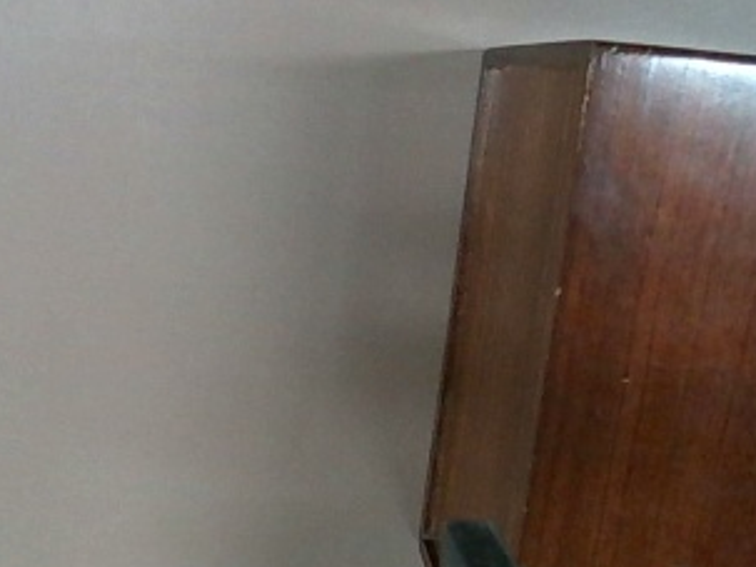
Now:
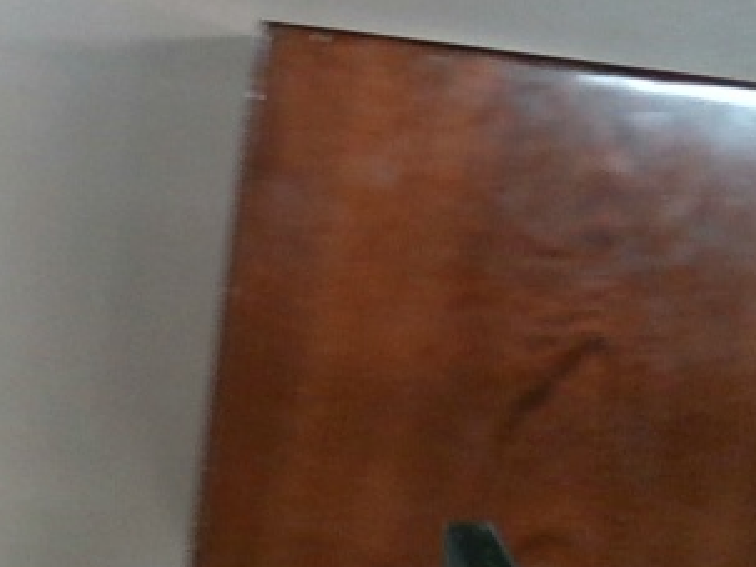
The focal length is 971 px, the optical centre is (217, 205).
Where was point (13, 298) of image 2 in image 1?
[250, 304]
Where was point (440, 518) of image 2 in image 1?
[752, 499]
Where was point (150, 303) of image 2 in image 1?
[382, 306]
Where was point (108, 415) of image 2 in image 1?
[340, 414]
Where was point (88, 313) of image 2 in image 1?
[322, 317]
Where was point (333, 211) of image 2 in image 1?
[655, 214]
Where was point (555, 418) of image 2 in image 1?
out of view
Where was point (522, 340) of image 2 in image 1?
out of view
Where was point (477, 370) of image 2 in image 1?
out of view
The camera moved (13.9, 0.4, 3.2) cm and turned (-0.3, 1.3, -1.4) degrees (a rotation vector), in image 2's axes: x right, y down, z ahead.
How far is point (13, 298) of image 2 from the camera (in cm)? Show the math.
In image 1: (250, 304)
Lens distortion: small
Without the rotation = (250, 304) rotated by (0.3, -1.3, 1.4) degrees = (226, 299)
Shift in x = 226 − 13 = 213 px
Pixels from centre = 226 − 217 = 9 px
Depth = (focal length × move right − pixels from centre × move ahead) ÷ shift = (971 × 13.9 − 9 × 3.2) ÷ 213 = (13496.9 − 28.8) ÷ 213 = 13468.1 ÷ 213 = 63.2 cm
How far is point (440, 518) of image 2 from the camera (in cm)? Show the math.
In image 1: (752, 499)
Lens distortion: small
Without the rotation = (752, 499) rotated by (0.3, -1.3, 1.4) degrees = (716, 502)
Shift in x = 716 − 440 = 276 px
Pixels from centre = 716 − 217 = 499 px
Depth = (focal length × move right − pixels from centre × move ahead) ÷ shift = (971 × 13.9 − 499 × 3.2) ÷ 276 = (13496.9 − 1596.8) ÷ 276 = 11900.1 ÷ 276 = 43.1 cm
